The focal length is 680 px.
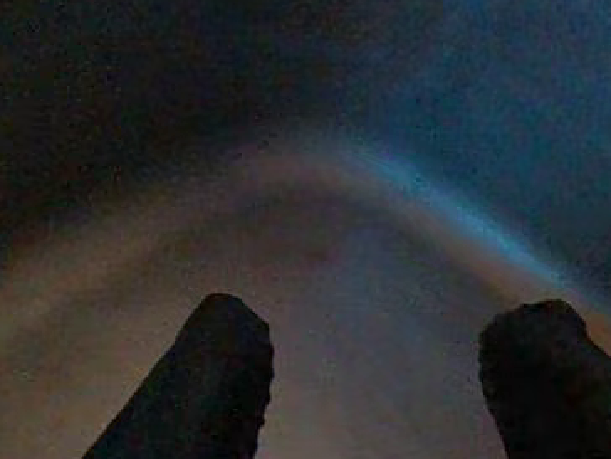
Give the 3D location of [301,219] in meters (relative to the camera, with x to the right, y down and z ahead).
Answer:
(-0.003, -0.005, 0.375)

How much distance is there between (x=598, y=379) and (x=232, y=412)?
0.136 feet

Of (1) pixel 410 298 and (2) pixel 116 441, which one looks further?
(1) pixel 410 298

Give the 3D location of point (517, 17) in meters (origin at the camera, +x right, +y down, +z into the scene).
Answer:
(0.096, -0.096, 0.309)

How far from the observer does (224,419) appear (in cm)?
7.2

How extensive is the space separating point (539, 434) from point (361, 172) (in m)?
0.307

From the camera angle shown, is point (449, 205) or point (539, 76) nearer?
point (539, 76)

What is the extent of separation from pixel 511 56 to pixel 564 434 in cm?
27.3

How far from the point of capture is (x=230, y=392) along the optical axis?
0.253 ft

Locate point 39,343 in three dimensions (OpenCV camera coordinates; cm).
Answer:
(-11.9, 5.1, 30.2)

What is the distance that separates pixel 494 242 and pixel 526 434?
28.4 centimetres

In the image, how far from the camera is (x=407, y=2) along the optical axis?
1.074ft

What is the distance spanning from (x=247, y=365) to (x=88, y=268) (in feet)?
0.844

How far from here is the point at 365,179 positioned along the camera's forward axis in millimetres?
381

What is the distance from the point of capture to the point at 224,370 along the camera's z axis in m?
0.080

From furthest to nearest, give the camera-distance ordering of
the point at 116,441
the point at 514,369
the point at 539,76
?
the point at 539,76 > the point at 514,369 > the point at 116,441

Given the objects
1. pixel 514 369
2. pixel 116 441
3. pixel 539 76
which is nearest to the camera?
pixel 116 441

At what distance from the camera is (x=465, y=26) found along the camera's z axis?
32.3 cm

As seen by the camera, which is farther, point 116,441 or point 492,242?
point 492,242

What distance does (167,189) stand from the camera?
1.130ft

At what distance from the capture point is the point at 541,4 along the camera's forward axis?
0.301 metres

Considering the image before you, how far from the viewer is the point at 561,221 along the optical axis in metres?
0.334

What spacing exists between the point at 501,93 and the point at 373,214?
9.6 centimetres
